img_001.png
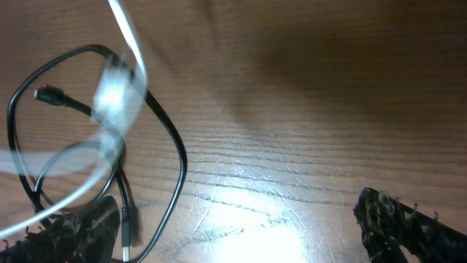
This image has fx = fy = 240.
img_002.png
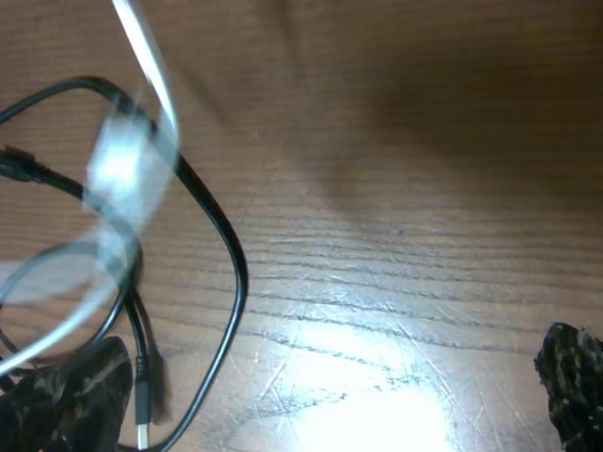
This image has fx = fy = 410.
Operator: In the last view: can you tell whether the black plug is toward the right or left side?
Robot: left
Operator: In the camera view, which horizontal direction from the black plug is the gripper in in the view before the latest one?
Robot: right
